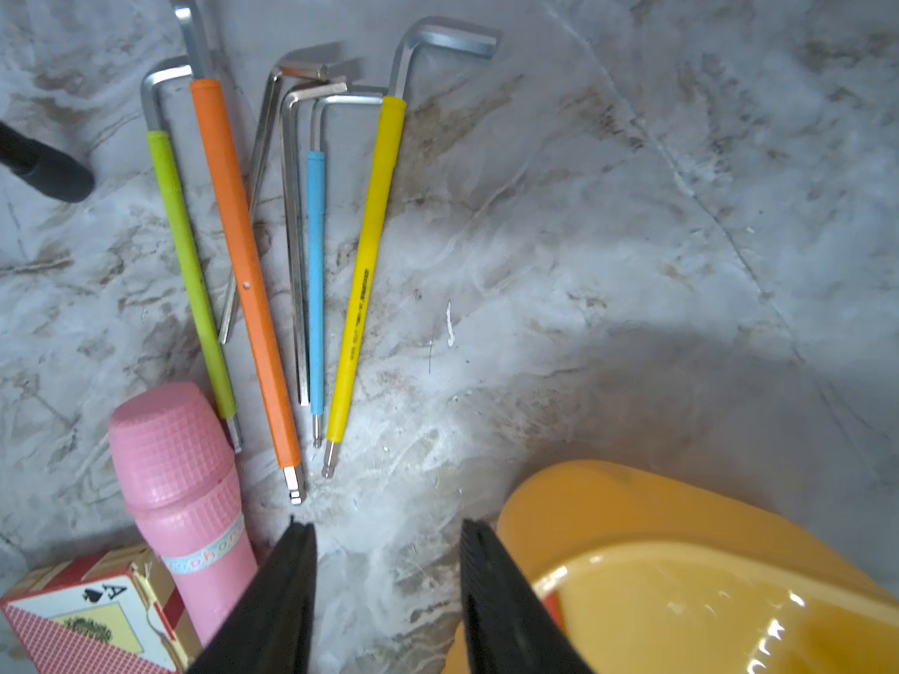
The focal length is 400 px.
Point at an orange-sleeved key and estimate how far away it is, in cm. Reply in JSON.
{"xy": [204, 88], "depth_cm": 15.1}
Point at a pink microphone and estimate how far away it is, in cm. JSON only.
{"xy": [172, 455], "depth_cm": 16.1}
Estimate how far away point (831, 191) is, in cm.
15.0
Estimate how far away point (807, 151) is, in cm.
14.8
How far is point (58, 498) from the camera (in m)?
0.223
